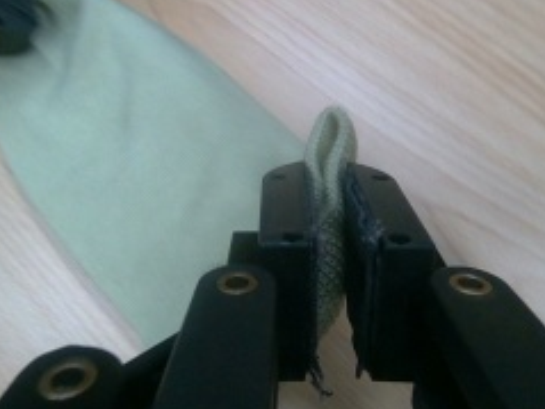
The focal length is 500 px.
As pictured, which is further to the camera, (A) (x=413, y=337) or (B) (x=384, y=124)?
(B) (x=384, y=124)

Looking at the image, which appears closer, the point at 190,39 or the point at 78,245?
the point at 78,245

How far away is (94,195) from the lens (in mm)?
156

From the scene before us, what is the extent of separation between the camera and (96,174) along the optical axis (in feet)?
0.516

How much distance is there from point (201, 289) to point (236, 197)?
0.074 metres

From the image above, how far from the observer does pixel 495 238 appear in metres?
0.143

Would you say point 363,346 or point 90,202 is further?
point 90,202

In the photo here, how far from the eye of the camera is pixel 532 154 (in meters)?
0.151

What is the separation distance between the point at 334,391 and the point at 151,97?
0.106 m

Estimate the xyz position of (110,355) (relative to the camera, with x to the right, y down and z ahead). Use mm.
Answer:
(-20, 19, 62)

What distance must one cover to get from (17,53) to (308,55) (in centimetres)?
10.3

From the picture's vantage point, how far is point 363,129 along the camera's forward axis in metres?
0.158

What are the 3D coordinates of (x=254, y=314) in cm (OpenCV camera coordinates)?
(-0.2, 1.4, 6.6)

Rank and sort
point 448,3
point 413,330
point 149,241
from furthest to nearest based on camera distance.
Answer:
point 448,3 > point 149,241 > point 413,330

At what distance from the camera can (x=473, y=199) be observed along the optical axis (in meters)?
0.148

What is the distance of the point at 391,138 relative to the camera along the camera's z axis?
6.17 inches

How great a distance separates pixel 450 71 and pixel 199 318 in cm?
13.3

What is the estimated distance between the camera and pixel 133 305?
0.144m

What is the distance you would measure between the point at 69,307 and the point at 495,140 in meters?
0.139

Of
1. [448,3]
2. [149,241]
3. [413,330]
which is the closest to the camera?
[413,330]

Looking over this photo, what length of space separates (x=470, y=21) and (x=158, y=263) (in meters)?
0.132

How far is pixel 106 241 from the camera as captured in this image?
5.95 inches

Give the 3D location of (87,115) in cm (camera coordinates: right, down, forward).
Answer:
(-6.1, -3.0, 16.4)
